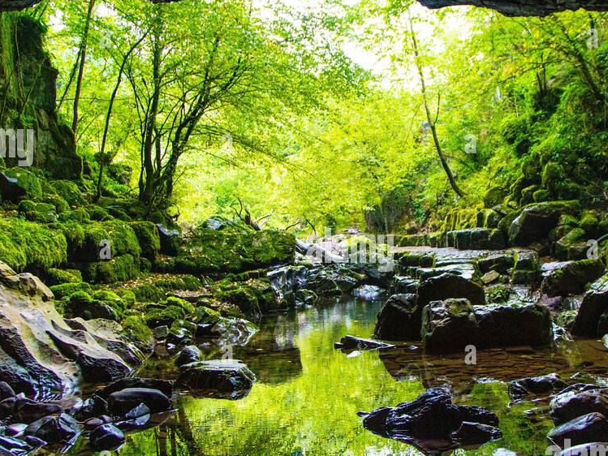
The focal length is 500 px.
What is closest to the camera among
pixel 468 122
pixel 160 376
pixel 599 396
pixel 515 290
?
pixel 599 396

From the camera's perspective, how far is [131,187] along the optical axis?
20901 millimetres

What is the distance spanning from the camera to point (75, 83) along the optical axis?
18.7 metres

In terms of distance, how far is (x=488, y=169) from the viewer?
969 inches

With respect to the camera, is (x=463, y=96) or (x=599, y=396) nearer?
(x=599, y=396)

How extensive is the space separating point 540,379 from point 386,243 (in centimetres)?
2644

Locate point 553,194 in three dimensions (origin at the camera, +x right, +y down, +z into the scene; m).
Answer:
(8.96, -1.18, 17.50)

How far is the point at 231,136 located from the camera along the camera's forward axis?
1888cm

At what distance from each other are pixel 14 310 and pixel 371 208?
2804 cm

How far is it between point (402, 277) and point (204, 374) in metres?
11.6

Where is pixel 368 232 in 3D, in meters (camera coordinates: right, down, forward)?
(5.07, 0.46, 38.87)

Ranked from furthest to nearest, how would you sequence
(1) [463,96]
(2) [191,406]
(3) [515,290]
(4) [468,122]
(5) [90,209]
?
(4) [468,122] → (1) [463,96] → (5) [90,209] → (3) [515,290] → (2) [191,406]

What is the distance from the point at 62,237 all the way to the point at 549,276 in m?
11.4

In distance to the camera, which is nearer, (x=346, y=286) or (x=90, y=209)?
(x=90, y=209)

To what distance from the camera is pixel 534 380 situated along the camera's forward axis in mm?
5674

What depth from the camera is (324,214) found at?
30.1 m

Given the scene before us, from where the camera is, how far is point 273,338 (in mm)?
10658

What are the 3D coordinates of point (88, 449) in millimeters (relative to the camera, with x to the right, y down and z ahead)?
(-1905, 1989, 4448)

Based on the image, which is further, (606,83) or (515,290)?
(606,83)

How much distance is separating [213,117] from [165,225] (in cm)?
476

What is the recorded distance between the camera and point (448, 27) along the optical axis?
76.7ft

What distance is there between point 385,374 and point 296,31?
1260 centimetres

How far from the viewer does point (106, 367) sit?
23.2ft
